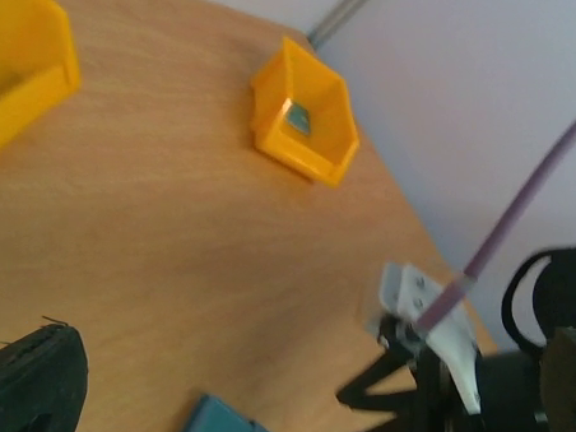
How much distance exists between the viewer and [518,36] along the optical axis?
2.412ft

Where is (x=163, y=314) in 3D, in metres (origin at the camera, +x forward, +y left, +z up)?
(0.404, 0.097, -0.077)

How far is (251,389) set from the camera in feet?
1.386

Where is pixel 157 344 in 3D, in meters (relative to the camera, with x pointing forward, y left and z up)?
(0.386, 0.098, -0.096)

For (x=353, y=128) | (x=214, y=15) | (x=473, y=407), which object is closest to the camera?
(x=473, y=407)

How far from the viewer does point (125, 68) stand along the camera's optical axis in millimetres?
525

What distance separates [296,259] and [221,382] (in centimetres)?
17.9

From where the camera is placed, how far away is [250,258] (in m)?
0.504

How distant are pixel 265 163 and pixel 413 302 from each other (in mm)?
369

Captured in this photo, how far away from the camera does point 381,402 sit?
0.348 meters

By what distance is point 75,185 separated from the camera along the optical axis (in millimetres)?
409

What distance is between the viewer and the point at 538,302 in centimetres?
21.6

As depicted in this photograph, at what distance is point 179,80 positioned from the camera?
578mm

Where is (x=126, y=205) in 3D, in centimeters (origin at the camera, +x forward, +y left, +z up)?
(43.3, 13.8, 0.9)

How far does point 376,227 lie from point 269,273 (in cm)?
25.2

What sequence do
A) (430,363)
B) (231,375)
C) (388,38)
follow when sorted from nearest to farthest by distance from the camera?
(430,363) < (231,375) < (388,38)

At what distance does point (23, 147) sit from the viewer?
1.294ft

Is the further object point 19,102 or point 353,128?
point 353,128

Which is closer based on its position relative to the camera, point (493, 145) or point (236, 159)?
point (236, 159)

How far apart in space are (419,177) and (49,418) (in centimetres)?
81.5

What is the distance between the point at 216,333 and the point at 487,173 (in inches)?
21.52

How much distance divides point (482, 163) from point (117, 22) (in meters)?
0.573
